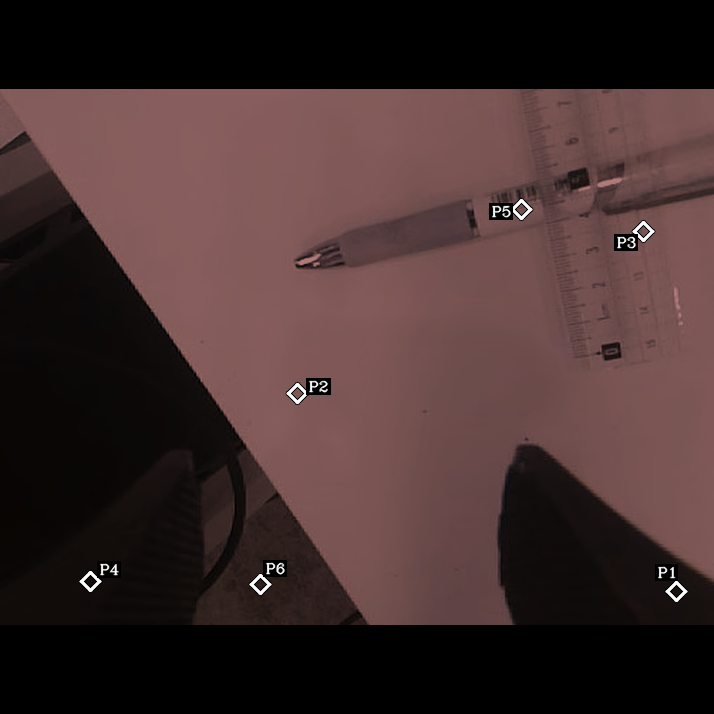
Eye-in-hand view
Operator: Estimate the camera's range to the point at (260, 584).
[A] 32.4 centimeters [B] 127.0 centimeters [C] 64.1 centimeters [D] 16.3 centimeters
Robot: [B]
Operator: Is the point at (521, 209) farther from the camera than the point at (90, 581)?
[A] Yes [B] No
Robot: [A]
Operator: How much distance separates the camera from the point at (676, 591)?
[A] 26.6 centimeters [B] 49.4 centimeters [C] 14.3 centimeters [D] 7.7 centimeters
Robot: [D]
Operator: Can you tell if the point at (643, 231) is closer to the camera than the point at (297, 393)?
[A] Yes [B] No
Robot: [A]
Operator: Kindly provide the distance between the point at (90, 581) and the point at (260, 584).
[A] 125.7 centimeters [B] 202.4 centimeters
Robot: [A]
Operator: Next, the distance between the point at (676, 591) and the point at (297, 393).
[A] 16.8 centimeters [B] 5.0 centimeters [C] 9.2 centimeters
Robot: [A]
